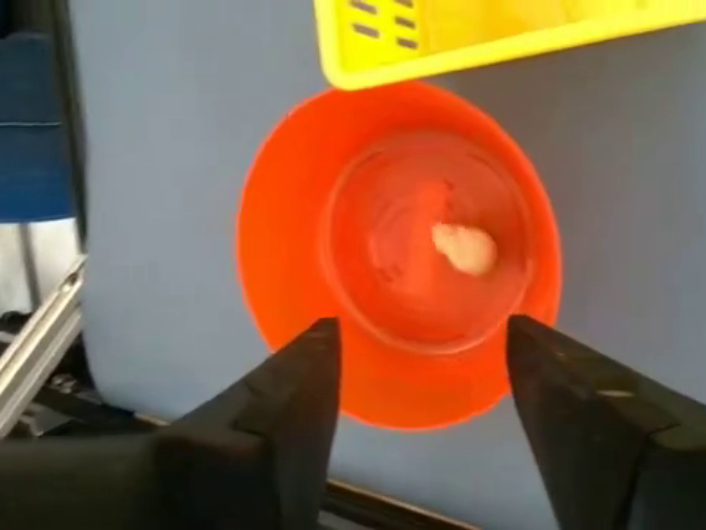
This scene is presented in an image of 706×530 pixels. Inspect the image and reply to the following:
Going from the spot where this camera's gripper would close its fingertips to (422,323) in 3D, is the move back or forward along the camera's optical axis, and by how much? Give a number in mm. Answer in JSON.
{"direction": "forward", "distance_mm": 89}

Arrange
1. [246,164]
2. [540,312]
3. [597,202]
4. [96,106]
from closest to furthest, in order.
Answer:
[540,312], [597,202], [246,164], [96,106]

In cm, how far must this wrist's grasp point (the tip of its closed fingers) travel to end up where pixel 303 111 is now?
9.0

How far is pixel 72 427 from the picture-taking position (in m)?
0.309

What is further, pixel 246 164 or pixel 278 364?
pixel 246 164

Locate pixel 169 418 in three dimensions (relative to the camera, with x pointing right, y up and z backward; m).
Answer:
(-0.111, -0.094, -0.297)

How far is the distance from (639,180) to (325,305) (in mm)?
128

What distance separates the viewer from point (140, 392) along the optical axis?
30.5cm

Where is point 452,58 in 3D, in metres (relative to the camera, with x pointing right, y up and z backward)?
(0.025, 0.052, -0.119)

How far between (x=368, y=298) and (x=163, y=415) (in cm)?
17.2

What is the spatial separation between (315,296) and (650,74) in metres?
0.146

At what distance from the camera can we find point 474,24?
6.55 inches

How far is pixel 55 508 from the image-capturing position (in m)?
0.038

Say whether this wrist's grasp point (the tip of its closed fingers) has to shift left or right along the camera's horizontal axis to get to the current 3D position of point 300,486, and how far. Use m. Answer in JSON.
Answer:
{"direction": "left", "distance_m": 0.024}

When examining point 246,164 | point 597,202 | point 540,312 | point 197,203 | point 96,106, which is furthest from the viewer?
point 96,106

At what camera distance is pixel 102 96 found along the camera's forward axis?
0.908 feet

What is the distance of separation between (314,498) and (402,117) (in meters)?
0.130

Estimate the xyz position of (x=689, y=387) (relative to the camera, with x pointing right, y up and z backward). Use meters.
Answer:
(0.116, -0.042, -0.157)

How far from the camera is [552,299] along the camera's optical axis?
0.427ft

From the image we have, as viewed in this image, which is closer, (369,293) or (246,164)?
(369,293)

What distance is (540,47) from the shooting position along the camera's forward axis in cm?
10.8

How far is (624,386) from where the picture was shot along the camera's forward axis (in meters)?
0.069

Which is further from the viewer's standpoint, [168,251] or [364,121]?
[168,251]

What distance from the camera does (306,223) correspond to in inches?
7.92

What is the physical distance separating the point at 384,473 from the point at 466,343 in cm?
8.4

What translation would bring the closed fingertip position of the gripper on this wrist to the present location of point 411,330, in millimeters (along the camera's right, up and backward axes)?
(8, -9, -91)

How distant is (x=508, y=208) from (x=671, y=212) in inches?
2.09
